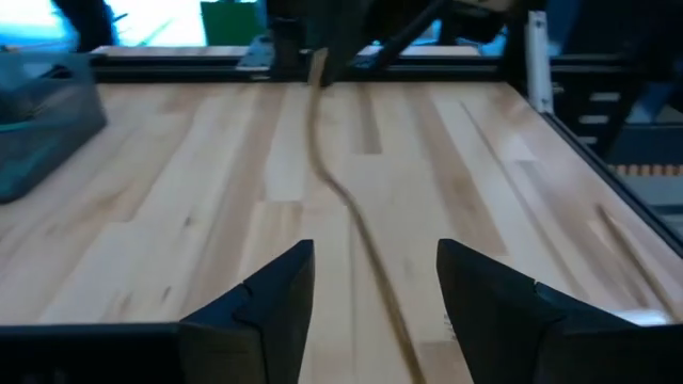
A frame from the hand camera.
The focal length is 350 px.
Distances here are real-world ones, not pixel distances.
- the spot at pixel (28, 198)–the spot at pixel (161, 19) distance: 3638 mm
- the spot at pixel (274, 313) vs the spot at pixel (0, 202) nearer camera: the spot at pixel (274, 313)
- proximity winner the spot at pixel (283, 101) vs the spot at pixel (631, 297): the spot at pixel (631, 297)
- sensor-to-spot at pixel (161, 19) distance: 3237 mm
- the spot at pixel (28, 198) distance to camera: 333 mm
